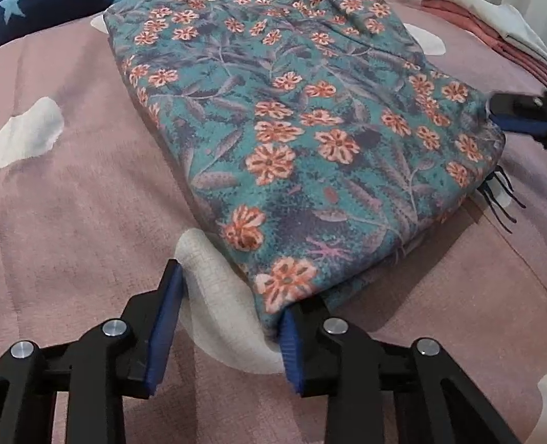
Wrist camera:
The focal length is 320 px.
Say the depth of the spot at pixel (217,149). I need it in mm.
132 millimeters

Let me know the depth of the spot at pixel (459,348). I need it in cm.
12.0 centimeters

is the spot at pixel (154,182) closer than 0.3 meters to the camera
yes

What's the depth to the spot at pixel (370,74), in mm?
180 millimeters

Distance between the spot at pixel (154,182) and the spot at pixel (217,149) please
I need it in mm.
41 millimeters

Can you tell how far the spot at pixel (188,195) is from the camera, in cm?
14.8 centimeters

